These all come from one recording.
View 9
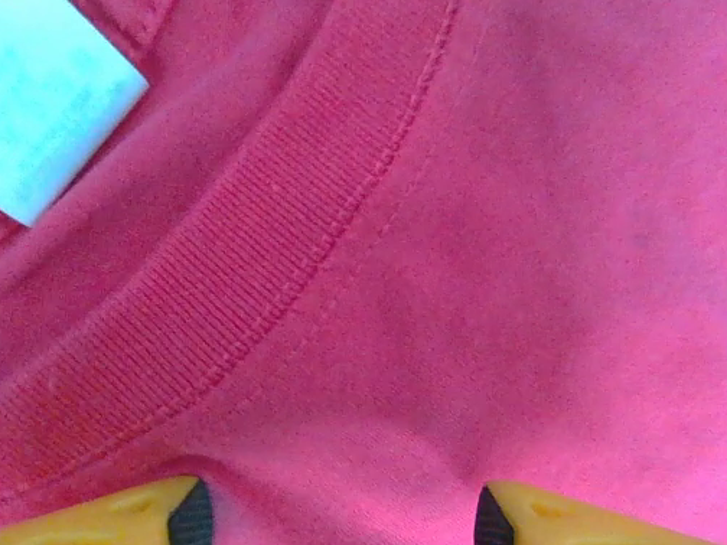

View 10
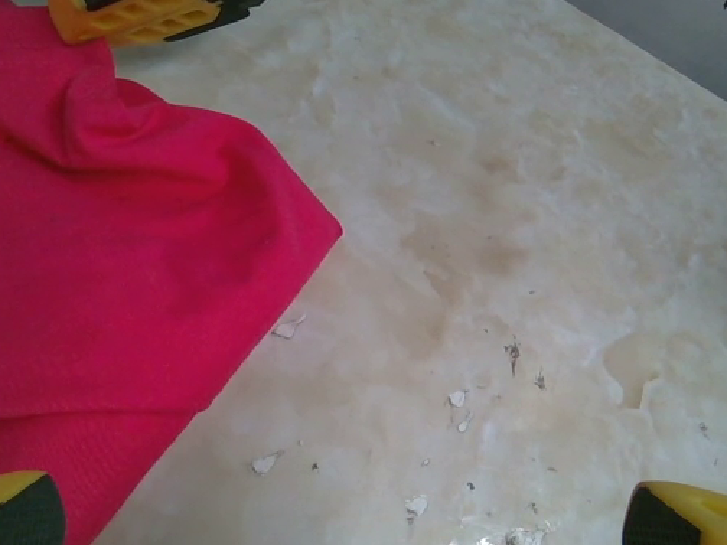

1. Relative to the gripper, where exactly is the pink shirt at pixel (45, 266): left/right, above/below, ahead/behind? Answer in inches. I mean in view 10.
3.7 inches to the left; 0.1 inches up; 3.7 inches forward
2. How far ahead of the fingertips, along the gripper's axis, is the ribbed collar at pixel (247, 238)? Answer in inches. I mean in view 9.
~0.5 inches
